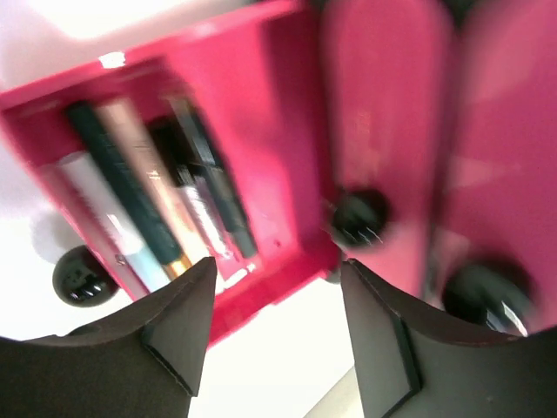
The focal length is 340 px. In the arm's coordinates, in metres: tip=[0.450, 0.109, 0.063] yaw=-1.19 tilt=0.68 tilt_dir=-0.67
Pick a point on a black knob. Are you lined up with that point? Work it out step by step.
Black knob: pixel (82, 282)
Where the gripper would land, going straight down: (220, 210)
Gap right in the image ≈ -0.073 m
Gap up in the image ≈ -0.010 m
Image right, in the arm's axes = (cos(yaw), sin(yaw)) = (cos(-1.19), sin(-1.19)) = (0.372, -0.928)
Image up, in the arm's axes = (-sin(yaw), cos(yaw)) = (0.928, 0.372)
Move = gap right * image right + gap up * image up = -0.073 * (0.372, -0.928) + (-0.010) * (0.928, 0.372) = (-0.036, 0.064) m
Target = tip + move = (0.450, 0.109) + (-0.036, 0.064) = (0.414, 0.173) m
Distance to move = sqrt((-0.036)^2 + 0.064^2) = 0.073 m
Lined up (within 0.02 m)? 0.073 >= 0.02, so no
